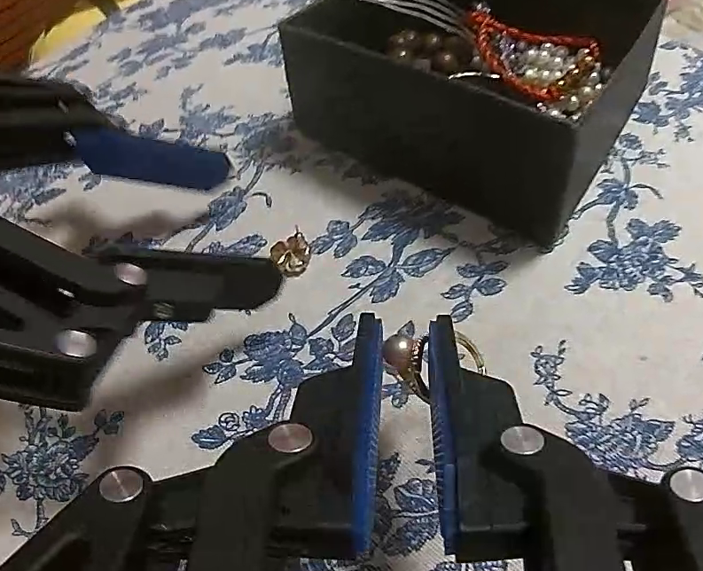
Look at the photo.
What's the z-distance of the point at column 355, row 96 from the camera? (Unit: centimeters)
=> 20.1 centimeters
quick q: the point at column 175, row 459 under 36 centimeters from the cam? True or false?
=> True
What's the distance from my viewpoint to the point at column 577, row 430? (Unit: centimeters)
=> 15.1 centimeters
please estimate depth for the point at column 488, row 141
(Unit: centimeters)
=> 17.2 centimeters
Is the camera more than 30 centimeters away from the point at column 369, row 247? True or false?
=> False
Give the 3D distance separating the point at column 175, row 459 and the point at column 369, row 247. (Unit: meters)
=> 0.102 meters
